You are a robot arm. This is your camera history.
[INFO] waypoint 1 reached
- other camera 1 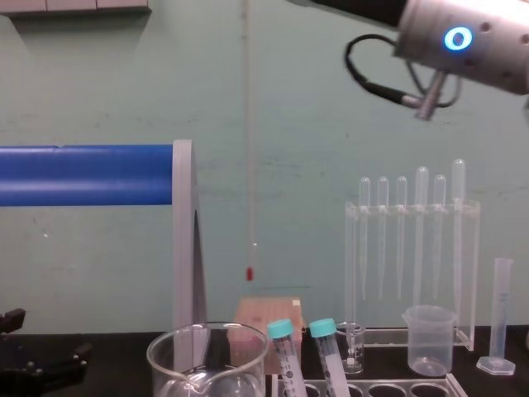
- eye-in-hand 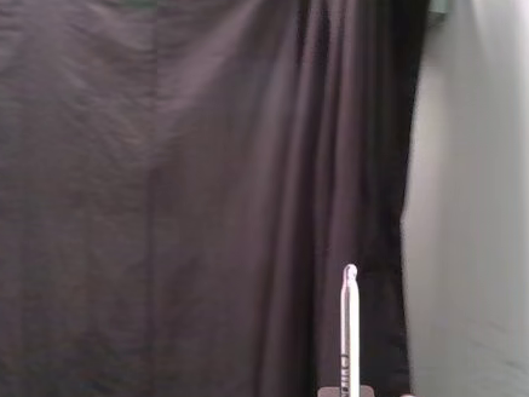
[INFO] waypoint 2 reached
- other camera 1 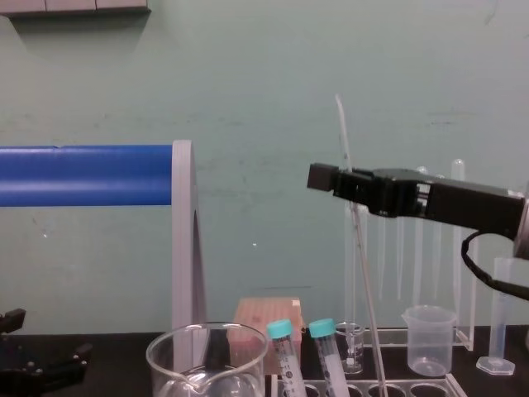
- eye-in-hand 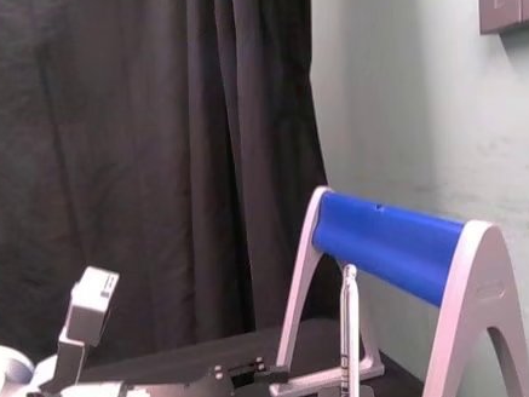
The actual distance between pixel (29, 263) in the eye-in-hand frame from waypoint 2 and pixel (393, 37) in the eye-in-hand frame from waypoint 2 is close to 1071 mm.
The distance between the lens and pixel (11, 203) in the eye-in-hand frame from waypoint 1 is 1379 mm.
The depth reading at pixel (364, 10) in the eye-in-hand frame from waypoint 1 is 971 mm.
